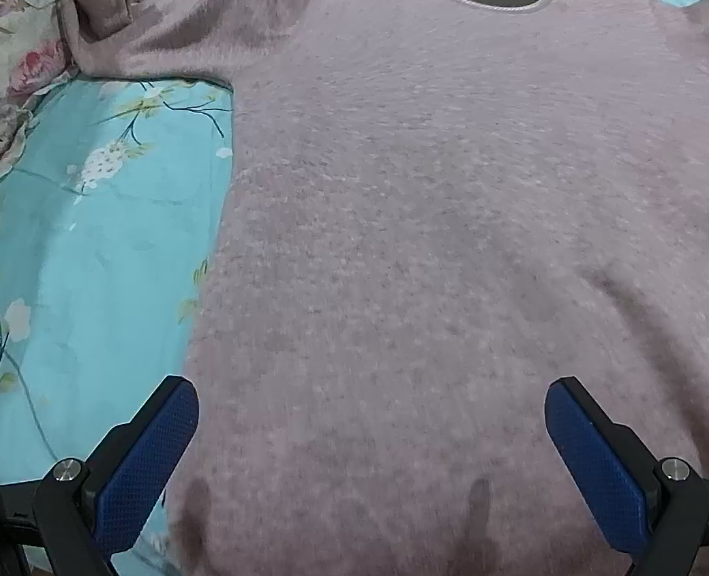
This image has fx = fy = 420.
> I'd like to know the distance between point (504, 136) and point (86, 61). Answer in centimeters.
About 43.5 cm
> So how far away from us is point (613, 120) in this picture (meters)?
About 0.253 m
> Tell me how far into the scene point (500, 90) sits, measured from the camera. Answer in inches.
About 10.7 in
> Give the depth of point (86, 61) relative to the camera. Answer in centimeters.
About 34.8 cm
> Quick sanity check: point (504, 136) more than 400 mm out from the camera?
No
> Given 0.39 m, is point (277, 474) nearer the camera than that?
Yes
